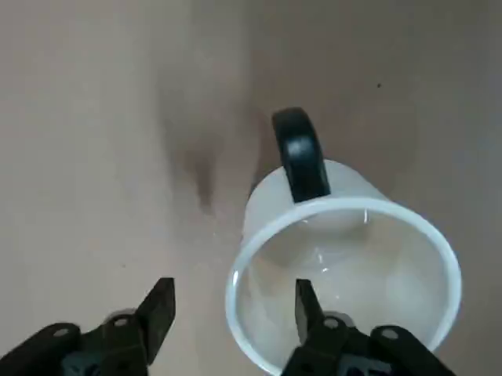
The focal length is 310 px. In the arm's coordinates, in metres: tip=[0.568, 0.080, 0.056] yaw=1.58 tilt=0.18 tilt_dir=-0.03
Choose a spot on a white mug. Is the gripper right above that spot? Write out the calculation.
White mug: at (345, 266)
Where the gripper would land: (236, 290)
Gap right in the picture ≈ 0.071 m
Gap up in the picture ≈ -0.018 m (measured parallel to the ground, though from here the point appears above the landing spot)
Picture right, in the arm's axes = (cos(yaw), sin(yaw)) = (cos(1.58), sin(1.58)) = (-0.009, 1.000)
Picture up, in the arm's axes = (-sin(yaw), cos(yaw)) = (-1.000, -0.009)
Move = gap right × picture right + gap up × picture up = 0.071 × (-0.009, 1.000) + (-0.018) × (-1.000, -0.009) = (0.017, 0.071) m
Target = tip + move = (0.568, 0.080) + (0.017, 0.071) = (0.585, 0.151) m
Distance to move = √(0.017² + 0.071²) = 0.073 m
Lined up (within 0.02 m)? 0.073 ≥ 0.02, so no
